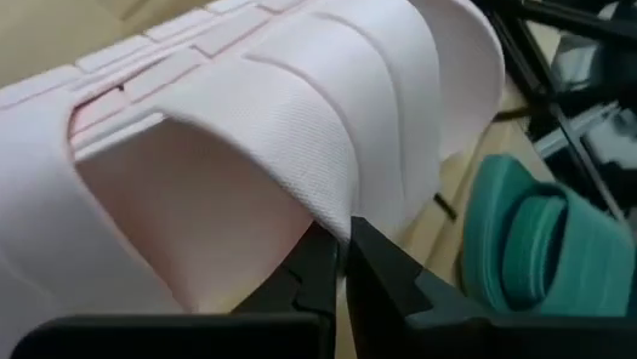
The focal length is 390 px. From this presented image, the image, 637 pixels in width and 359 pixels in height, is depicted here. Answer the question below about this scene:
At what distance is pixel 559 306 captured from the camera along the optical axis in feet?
0.793

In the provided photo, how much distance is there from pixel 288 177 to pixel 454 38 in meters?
0.110

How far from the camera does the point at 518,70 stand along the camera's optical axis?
1.973 ft

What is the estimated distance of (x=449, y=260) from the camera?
19.95 inches

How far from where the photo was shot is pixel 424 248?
0.479 metres

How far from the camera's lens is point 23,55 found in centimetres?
25.0

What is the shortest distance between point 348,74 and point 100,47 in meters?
0.245

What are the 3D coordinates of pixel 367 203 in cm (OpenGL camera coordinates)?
(1.5, -0.7, -12.2)

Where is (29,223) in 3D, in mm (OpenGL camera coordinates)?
(-80, -12, -106)

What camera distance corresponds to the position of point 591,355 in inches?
1.47

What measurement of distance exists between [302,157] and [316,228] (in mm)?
17

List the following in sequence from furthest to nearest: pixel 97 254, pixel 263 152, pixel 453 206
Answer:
pixel 453 206 > pixel 97 254 > pixel 263 152

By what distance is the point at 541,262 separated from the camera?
0.242 metres

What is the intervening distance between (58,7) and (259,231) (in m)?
0.239

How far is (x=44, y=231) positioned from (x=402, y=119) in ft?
0.365

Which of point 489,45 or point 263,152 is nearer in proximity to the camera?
point 263,152

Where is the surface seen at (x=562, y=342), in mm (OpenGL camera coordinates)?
(22, -15, -36)

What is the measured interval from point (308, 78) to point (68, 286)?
0.092 metres

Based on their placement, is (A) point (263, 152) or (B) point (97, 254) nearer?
(A) point (263, 152)

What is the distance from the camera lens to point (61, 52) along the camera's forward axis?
10.31 inches

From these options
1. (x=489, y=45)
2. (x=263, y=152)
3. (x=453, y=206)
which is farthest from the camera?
(x=453, y=206)

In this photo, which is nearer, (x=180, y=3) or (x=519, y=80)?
(x=180, y=3)

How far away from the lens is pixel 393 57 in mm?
122
